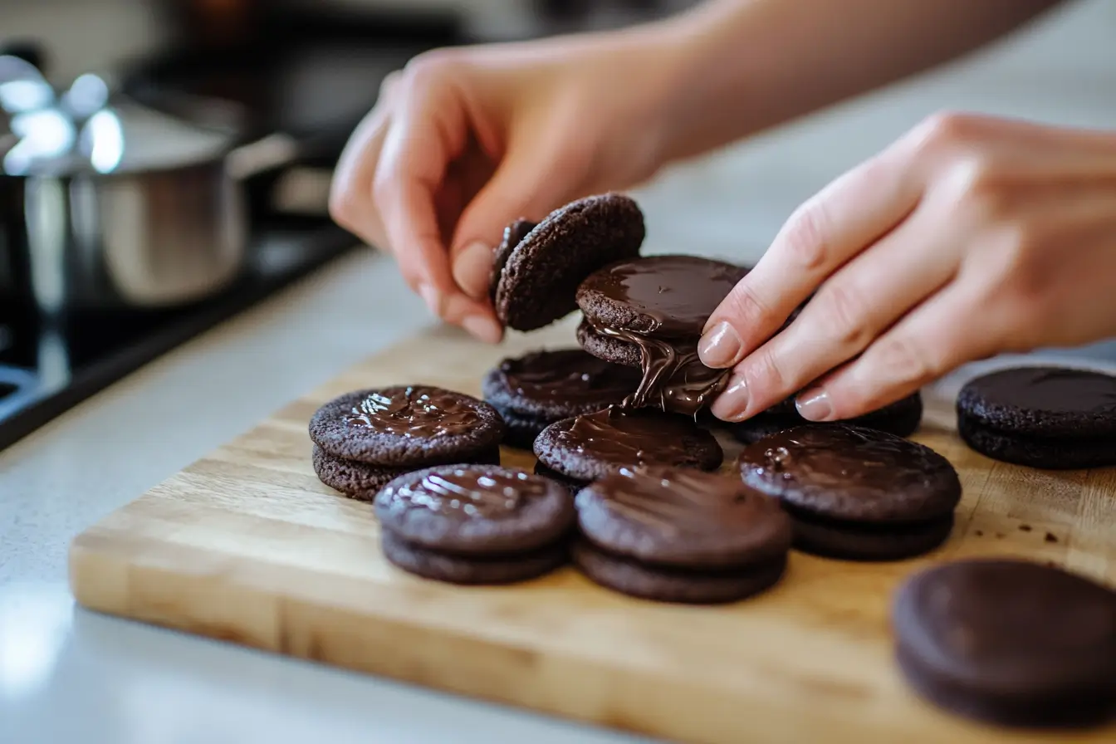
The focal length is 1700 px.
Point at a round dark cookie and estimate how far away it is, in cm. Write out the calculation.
Location: (673, 578)
Edge pixels: (577, 567), (774, 584)
Span in pixels = sqrt((774 - 577)^2 + (584 - 567)^2) = 198 px
True span: about 5.1 cm
Depth = focal length * true span / span in pixels = 1700 * 5.1 / 198 = 43.8 cm
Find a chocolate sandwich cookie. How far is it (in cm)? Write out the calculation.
Location: (856, 490)
Edge pixels: (740, 458), (952, 516)
Span in pixels = sqrt((952 - 740)^2 + (516 - 458)^2) = 220 px
True span: about 6.0 cm
Depth = focal length * true span / span in pixels = 1700 * 6.0 / 220 = 46.4 cm
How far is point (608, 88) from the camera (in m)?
0.610
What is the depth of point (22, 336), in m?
0.633
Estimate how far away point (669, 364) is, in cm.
50.6
